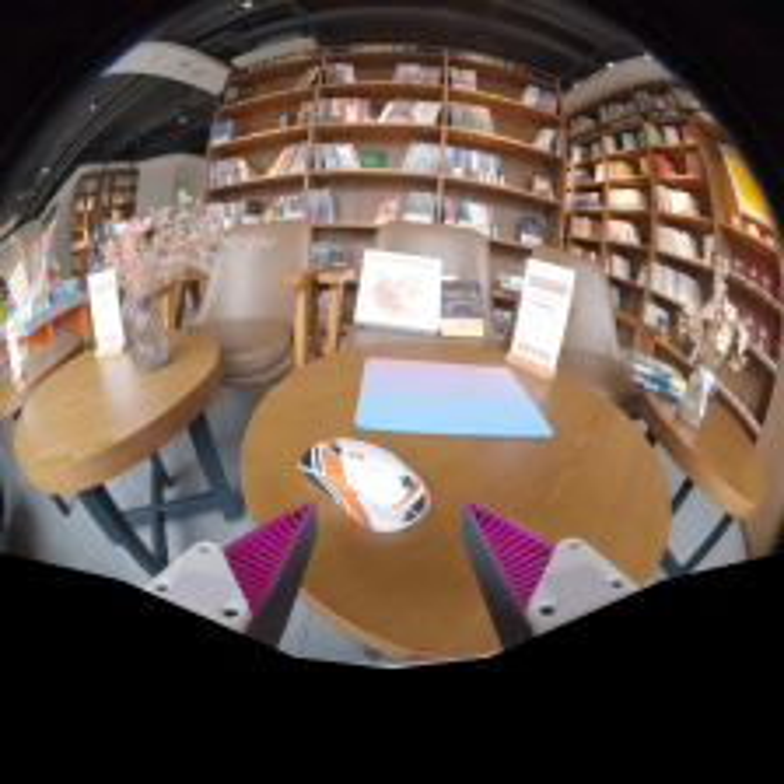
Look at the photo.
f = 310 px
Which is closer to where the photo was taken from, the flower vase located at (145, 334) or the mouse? the mouse
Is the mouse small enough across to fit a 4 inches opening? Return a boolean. true
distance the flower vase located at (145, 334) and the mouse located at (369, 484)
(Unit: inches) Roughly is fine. about 19 inches
